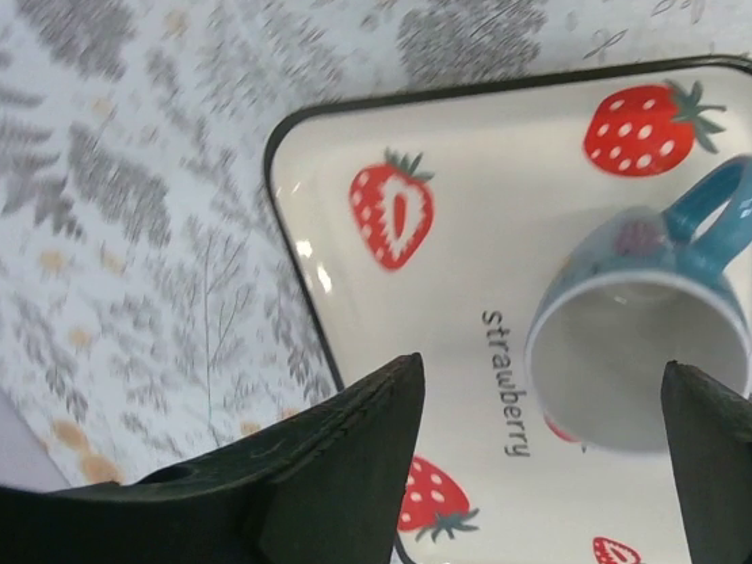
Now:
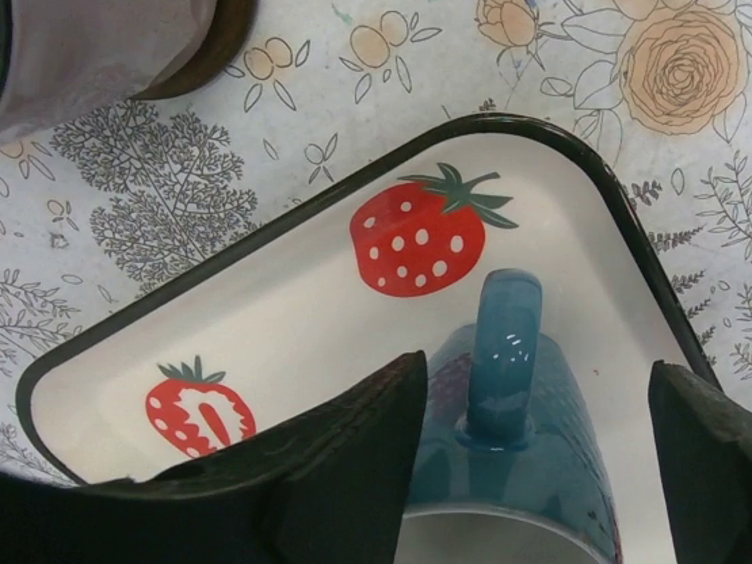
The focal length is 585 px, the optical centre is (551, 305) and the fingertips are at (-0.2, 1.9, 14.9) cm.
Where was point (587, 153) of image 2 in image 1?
out of view
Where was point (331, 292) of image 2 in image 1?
[553, 145]
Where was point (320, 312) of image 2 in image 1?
[534, 156]
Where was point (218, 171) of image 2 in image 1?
[523, 20]
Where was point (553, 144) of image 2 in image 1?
out of view
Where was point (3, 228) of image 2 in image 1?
out of view
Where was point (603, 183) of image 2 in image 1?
out of view
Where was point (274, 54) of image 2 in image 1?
out of view
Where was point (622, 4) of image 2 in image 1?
out of view
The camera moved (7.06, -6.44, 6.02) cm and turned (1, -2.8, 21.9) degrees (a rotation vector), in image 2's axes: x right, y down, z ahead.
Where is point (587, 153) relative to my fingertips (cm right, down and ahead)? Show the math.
Match in image 1: out of view, so can't triangulate
Depth: about 18.1 cm
Right of the camera = (x - centre x) * depth / focal length = (587 - 551) * 18.1 / 585 = 1.1 cm
Down from the camera = (y - centre y) * depth / focal length = (153 - 305) * 18.1 / 585 = -4.7 cm
Offset = (right, down, depth) - fingertips = (1.1, -4.7, 18.1) - (-0.2, 1.9, 14.9) = (1.3, -6.6, 3.2) cm
Would closing now pinch that exact spot? no
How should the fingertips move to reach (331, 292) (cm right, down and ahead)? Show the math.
Match in image 1: (553, 145)
Lens distortion: small
Without the rotation = (553, 145) rotated by (-1, 2.8, -21.9) degrees = (523, 161)
Disparity in x = 523 - 331 = 192 px
Pixels from centre = 523 - 551 = -28 px
Depth = (focal length * move right - pixels from centre * move ahead) / disparity = (585 * 7.06 - (-28) * 6.02) / 192 = (4130.1 - (-168.56)) / 192 = 4298.66 / 192 = 22.4 cm
Right of the camera = (x - centre x) * depth / focal length = (331 - 551) * 22.4 / 585 = -8.4 cm
Down from the camera = (y - centre y) * depth / focal length = (292 - 305) * 22.4 / 585 = -0.5 cm
Offset = (right, down, depth) - fingertips = (-8.4, -0.5, 22.4) - (-0.2, 1.9, 14.9) = (-8.2, -2.4, 7.5) cm
Would closing now pinch that exact spot? no
